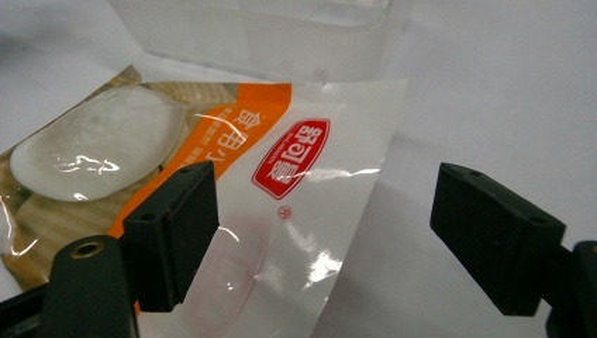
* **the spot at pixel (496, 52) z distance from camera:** 218 mm.
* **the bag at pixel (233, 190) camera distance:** 130 mm.
